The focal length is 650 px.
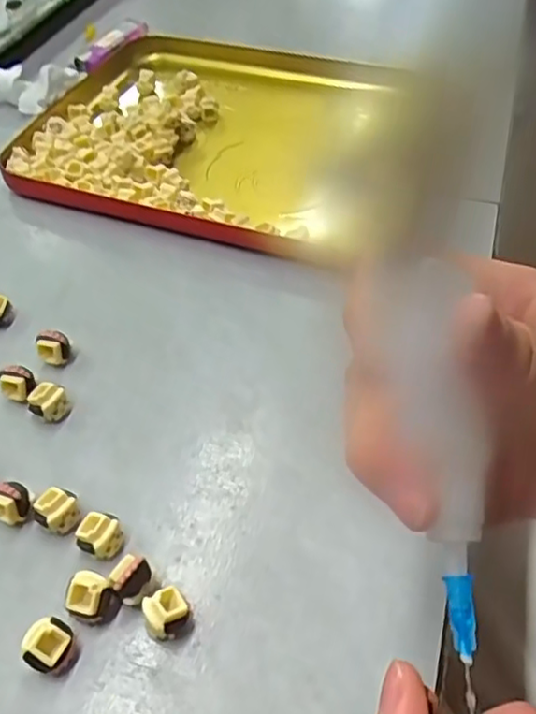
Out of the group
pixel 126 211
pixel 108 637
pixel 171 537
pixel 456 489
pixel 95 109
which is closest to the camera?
pixel 456 489

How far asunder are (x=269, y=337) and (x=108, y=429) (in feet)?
0.297

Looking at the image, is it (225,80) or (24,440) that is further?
(225,80)

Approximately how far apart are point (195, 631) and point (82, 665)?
40mm

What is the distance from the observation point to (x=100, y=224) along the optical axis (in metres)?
0.389

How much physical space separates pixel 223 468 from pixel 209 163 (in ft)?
0.755

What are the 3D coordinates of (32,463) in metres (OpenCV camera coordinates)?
(-0.100, 0.045, 0.276)

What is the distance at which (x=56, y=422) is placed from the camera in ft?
0.957

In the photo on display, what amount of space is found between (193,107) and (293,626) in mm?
356

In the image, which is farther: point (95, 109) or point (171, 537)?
point (95, 109)

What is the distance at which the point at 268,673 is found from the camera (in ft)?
0.731

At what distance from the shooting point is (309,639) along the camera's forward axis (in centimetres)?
23.0

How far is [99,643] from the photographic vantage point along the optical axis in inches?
9.08

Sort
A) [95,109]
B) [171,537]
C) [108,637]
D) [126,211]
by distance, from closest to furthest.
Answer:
[108,637] < [171,537] < [126,211] < [95,109]

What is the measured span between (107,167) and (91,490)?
0.221 metres

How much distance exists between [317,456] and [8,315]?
175 mm

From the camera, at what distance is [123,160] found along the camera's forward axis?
0.401 m

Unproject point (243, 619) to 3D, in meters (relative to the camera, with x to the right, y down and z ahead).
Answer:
(-0.009, 0.095, 0.235)

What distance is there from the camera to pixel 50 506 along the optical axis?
0.251 m

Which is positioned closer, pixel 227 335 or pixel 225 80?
pixel 227 335

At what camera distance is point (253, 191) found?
413 mm

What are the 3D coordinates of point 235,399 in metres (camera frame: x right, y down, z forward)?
(-0.015, 0.020, 0.304)

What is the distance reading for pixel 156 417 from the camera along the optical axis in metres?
0.298
